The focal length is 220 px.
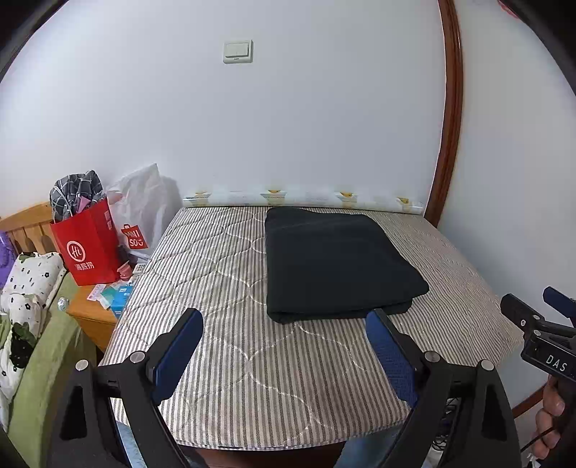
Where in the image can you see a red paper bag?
(88, 245)

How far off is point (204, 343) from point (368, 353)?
27.0 centimetres

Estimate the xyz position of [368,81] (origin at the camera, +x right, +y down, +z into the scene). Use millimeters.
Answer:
(284, -547, 555)

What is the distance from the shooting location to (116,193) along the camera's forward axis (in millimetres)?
540

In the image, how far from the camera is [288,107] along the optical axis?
0.596 metres

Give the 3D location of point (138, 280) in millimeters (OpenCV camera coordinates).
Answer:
(-324, 80, 417)

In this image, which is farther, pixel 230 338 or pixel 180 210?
pixel 180 210

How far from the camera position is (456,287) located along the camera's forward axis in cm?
45.4

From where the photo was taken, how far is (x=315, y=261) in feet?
1.316

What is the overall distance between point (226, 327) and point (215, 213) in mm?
447

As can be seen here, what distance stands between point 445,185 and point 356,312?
0.785 m

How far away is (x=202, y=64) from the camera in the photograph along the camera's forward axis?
1.554 feet

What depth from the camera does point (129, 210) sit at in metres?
0.579

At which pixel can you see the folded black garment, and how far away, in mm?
[334, 260], 404 mm

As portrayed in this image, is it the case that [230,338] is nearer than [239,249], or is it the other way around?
[230,338]

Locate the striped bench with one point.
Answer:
(223, 273)

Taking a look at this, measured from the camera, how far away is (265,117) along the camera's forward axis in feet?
2.011

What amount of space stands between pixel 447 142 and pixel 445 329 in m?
0.748

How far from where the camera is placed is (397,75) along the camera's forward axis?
53.6cm
